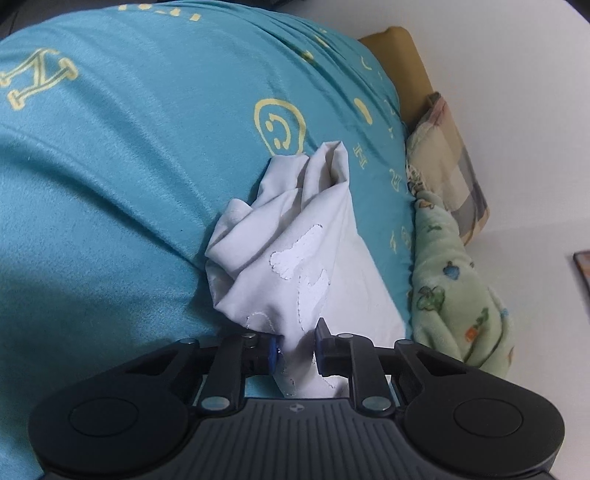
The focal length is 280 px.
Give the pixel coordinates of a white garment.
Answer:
[295,258]

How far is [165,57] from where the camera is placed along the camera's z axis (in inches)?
5.70

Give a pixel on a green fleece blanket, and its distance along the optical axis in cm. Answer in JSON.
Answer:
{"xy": [457, 280], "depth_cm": 61.2}

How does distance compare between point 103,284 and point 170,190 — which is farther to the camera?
point 170,190

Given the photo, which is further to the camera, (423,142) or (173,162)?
(423,142)

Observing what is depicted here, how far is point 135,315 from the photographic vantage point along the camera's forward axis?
12.1 cm

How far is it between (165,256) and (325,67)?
0.39 m

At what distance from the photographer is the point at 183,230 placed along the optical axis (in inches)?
5.95

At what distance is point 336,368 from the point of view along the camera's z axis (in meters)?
0.10

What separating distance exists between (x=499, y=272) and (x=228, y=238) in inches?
53.18

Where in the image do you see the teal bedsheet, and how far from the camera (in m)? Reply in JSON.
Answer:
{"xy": [110, 184], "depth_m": 0.115}

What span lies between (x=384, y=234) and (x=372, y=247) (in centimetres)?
7.7

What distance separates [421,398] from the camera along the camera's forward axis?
5.9 centimetres

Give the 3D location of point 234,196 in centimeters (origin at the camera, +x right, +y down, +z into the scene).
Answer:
(-4.6, -4.3, 19.1)

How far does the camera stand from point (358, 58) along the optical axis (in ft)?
1.91

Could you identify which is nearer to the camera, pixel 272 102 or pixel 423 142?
pixel 272 102

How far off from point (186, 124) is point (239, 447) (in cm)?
18.4

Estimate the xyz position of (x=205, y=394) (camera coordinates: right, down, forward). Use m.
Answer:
(-0.025, 0.037, 0.063)

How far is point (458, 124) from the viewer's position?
1003 millimetres

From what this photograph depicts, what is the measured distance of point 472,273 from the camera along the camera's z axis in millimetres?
628

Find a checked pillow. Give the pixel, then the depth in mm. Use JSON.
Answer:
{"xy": [446, 162], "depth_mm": 904}
